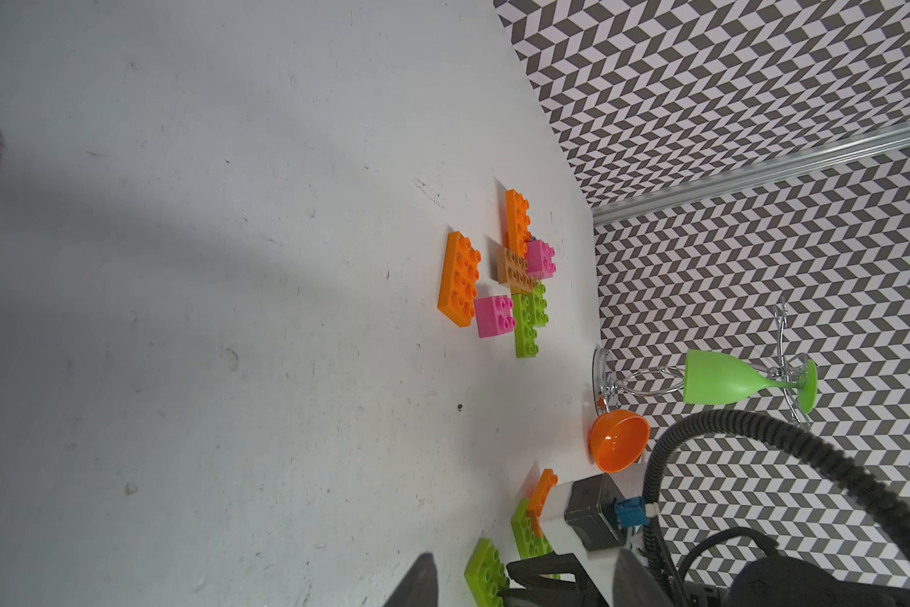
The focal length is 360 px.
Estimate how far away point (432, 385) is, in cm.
25.9
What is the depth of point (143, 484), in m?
0.118
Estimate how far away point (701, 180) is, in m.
0.807
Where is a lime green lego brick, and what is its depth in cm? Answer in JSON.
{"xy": [485, 569], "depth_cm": 28.2}
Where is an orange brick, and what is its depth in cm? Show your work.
Position in the image: (460, 276)
Endpoints: (454, 322), (467, 238)
Size in pixels = sqrt((467 - 454)^2 + (322 - 238)^2) = 85 px
True size ≈ 6.5 cm
Distance = focal length * true size / size in pixels = 360 * 6.5 / 85 = 27.5 cm
